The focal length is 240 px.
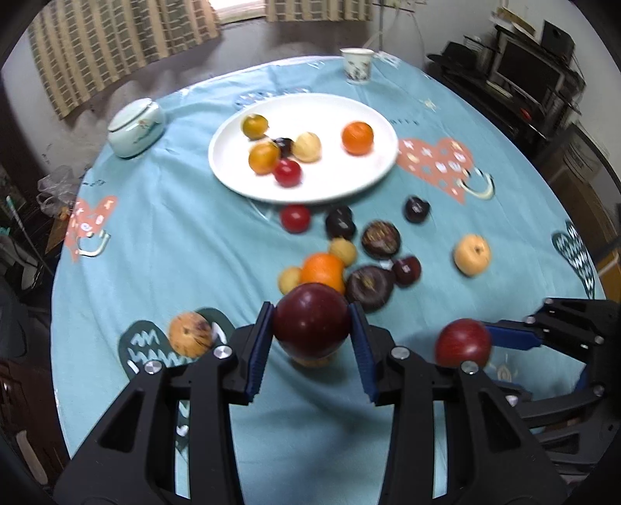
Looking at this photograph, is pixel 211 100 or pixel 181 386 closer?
pixel 181 386

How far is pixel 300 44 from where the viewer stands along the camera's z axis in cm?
81.3

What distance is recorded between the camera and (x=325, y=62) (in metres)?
0.51

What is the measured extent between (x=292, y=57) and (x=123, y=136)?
3.029 feet

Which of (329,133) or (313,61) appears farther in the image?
(313,61)

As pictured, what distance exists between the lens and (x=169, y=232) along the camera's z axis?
25.8 cm

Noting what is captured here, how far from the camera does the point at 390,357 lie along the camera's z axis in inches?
2.88

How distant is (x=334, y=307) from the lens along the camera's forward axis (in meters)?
0.10

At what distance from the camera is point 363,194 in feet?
0.90

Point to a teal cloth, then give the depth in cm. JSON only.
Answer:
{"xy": [175, 241], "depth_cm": 25.2}

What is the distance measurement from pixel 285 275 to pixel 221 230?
10.1cm

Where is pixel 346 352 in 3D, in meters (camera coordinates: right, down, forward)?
(0.031, 0.091, 0.190)

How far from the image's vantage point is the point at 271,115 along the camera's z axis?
34.9 centimetres

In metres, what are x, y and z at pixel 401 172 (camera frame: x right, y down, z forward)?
(0.122, -0.098, 0.291)

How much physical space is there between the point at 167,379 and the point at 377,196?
26.8cm

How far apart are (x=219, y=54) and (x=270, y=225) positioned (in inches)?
40.34

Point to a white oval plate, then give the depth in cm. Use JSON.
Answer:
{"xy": [365, 183], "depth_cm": 23.7}

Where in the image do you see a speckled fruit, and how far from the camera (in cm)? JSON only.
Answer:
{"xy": [190, 334], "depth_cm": 17.4}

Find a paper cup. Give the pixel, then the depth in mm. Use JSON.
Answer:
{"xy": [357, 70], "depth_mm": 411}

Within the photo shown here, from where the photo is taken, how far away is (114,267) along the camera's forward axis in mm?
233

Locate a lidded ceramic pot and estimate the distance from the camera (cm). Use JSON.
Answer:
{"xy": [134, 126], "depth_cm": 31.3}

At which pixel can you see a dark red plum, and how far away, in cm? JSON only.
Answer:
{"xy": [311, 317], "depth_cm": 9.9}

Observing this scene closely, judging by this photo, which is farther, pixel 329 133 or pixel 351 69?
pixel 351 69
